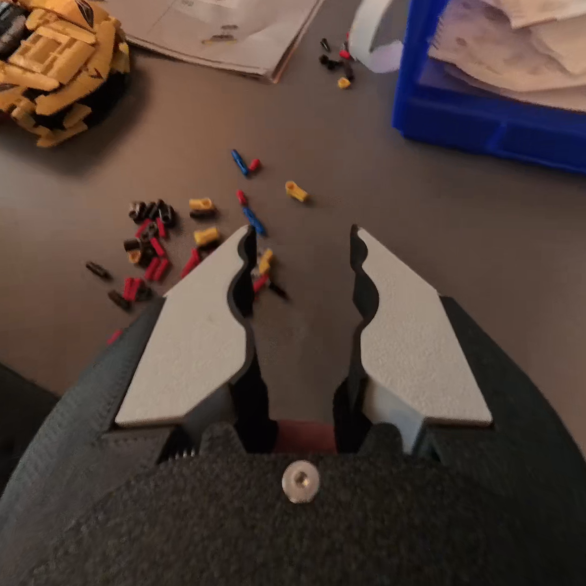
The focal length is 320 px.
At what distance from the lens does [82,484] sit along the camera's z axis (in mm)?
58

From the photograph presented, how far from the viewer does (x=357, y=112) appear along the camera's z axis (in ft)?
0.778

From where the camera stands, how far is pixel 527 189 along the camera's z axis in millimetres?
205

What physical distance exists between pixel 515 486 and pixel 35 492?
0.079 meters

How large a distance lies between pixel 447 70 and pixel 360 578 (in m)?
0.234

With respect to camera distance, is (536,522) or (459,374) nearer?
(536,522)

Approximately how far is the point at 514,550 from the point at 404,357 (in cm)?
3.6

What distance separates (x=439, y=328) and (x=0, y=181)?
32.8 cm

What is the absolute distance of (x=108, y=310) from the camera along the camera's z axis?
0.696ft

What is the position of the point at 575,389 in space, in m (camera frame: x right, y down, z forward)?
(0.155, 0.051, 0.172)

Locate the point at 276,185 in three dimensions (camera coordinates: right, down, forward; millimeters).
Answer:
(-11, -80, 226)

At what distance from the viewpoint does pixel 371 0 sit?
0.149 metres

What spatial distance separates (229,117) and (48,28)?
15.3 cm

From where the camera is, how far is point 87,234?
0.755 feet

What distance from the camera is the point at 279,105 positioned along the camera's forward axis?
24.6 centimetres

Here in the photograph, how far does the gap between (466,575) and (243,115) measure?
0.917 feet

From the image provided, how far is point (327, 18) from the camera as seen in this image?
0.270m

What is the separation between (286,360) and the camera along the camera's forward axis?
0.192 metres

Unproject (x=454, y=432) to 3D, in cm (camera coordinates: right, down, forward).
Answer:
(3.1, 2.6, 6.2)
